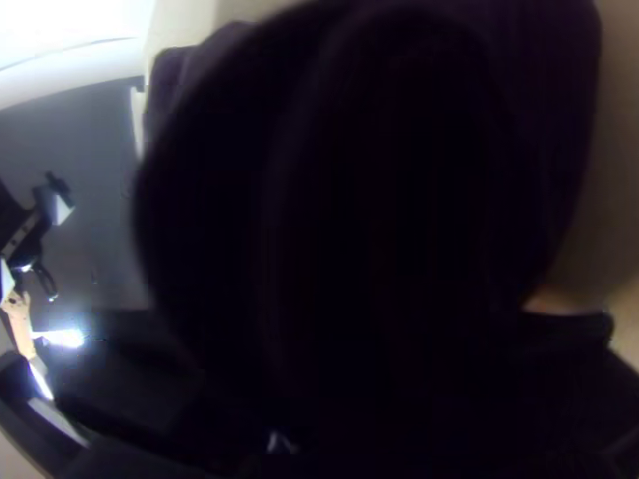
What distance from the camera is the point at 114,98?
1.249 metres

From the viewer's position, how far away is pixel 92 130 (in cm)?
120.6

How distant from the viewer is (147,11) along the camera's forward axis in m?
0.693

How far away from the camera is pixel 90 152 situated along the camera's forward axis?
121.0cm

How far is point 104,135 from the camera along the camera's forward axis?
124.8 centimetres

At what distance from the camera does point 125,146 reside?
1.336m

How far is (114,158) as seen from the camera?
1.298m

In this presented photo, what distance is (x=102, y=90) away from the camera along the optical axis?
1179 mm

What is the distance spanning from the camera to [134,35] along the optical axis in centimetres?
83.6
